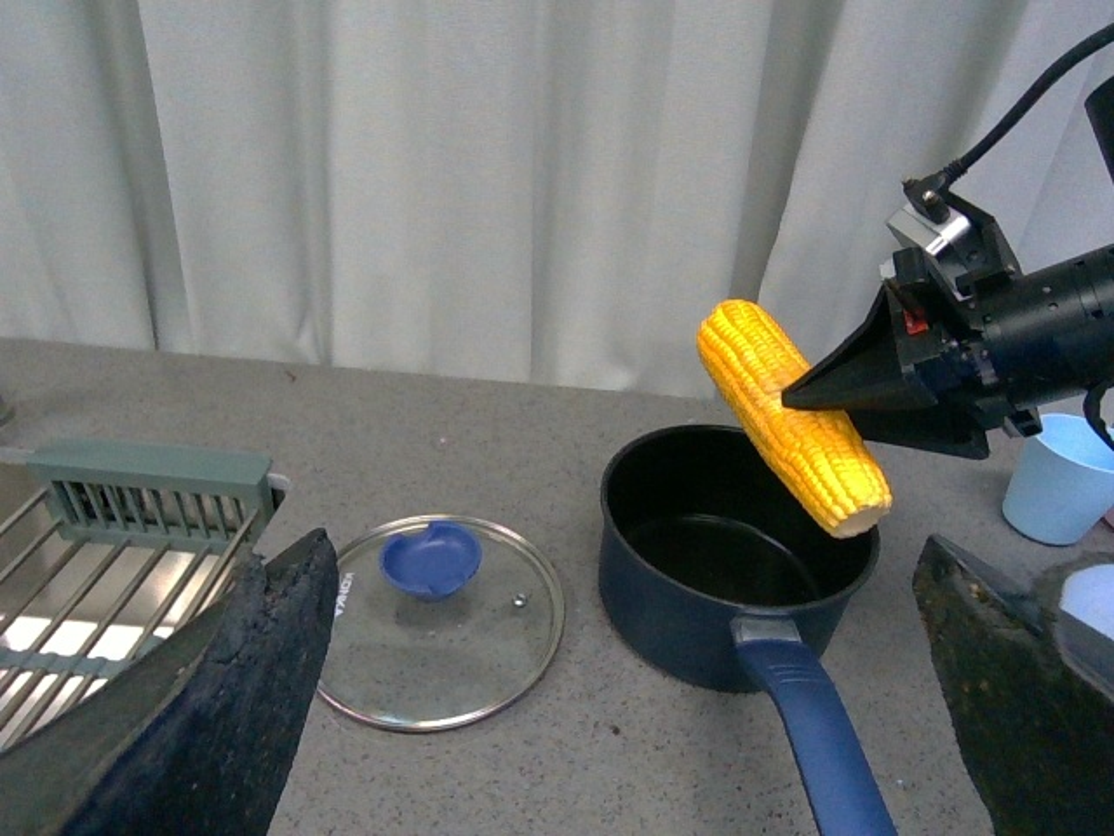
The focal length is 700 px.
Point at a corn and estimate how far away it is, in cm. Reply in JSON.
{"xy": [818, 453], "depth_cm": 31.7}
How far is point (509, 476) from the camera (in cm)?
58.2
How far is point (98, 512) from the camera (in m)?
0.59
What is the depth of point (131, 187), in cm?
64.9
